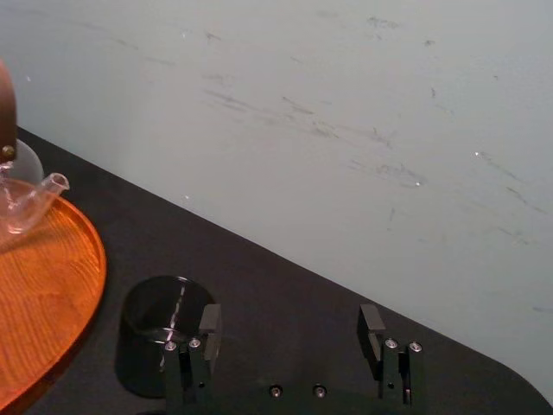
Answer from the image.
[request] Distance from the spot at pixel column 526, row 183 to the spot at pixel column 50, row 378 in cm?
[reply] about 44.8 cm
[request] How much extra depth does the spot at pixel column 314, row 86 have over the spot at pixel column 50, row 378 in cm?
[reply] about 15.7 cm
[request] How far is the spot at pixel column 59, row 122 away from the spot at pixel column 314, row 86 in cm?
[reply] about 39.0 cm
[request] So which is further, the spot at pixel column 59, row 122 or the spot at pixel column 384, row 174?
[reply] the spot at pixel column 59, row 122
